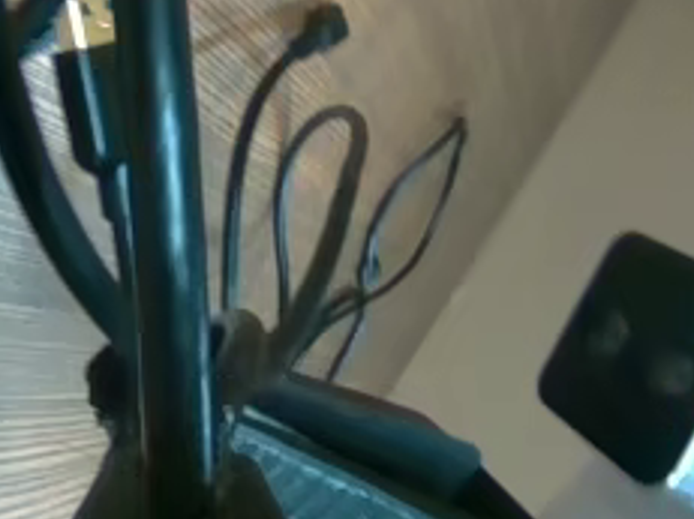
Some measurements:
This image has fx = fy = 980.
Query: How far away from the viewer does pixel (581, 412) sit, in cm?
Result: about 20.0 centimeters
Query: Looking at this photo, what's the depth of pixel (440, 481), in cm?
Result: about 19.2 centimeters
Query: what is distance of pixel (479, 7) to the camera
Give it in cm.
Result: about 54.9 centimeters
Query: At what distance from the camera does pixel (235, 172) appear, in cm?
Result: about 39.3 centimeters
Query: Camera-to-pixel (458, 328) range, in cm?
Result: about 96.9 centimeters
